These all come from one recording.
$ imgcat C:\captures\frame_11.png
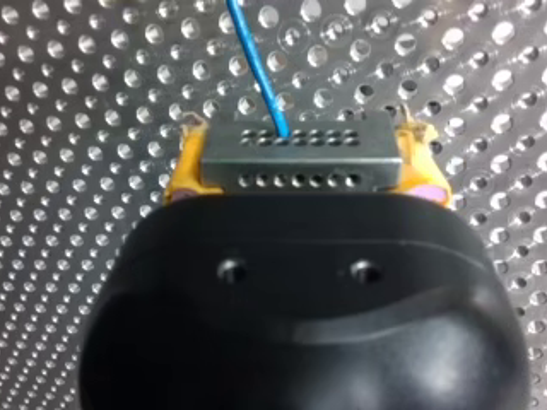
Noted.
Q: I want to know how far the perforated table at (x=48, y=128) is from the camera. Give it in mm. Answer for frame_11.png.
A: 305 millimeters
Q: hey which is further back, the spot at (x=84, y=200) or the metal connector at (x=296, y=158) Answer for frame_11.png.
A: the spot at (x=84, y=200)
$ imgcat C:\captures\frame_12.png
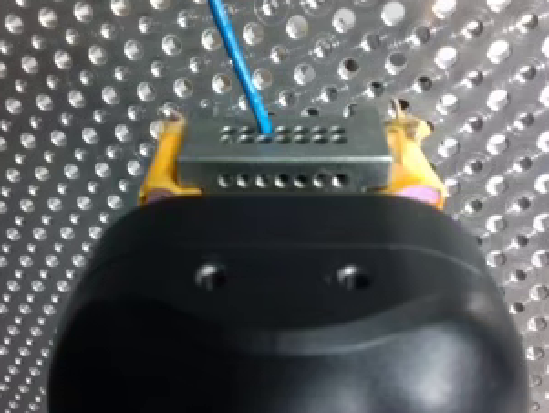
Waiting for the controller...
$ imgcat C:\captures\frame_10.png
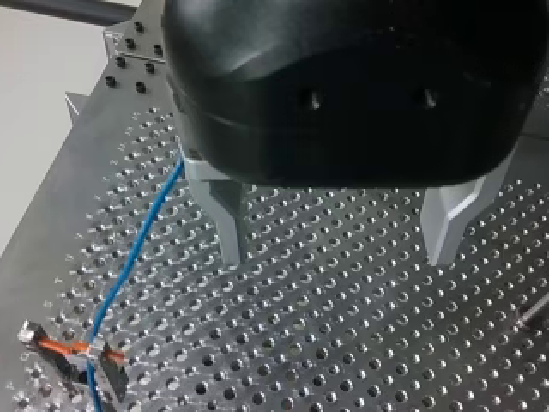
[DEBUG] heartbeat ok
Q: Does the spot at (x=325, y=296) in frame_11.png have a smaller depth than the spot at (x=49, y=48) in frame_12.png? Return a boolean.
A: true
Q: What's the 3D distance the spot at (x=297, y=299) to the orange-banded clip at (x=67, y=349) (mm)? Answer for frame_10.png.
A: 223 millimeters
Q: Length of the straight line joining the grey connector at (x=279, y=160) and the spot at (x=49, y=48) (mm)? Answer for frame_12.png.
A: 202 millimeters
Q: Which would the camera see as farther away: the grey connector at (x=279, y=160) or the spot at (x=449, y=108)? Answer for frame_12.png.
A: the spot at (x=449, y=108)
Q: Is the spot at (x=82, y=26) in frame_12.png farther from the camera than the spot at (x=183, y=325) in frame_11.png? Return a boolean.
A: true
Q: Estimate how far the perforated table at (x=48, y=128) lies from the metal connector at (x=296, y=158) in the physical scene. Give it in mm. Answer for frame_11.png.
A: 235 millimeters
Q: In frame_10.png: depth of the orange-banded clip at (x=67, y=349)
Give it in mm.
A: 208 millimeters
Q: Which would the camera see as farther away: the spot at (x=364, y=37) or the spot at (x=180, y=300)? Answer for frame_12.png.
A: the spot at (x=364, y=37)
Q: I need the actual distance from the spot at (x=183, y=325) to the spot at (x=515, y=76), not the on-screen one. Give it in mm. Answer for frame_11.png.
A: 204 millimeters
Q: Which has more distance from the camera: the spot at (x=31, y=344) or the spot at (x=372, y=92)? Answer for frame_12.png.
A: the spot at (x=31, y=344)
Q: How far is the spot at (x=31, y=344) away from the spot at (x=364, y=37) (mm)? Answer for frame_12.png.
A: 321 millimeters
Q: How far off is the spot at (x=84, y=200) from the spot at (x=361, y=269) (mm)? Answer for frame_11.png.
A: 281 millimeters
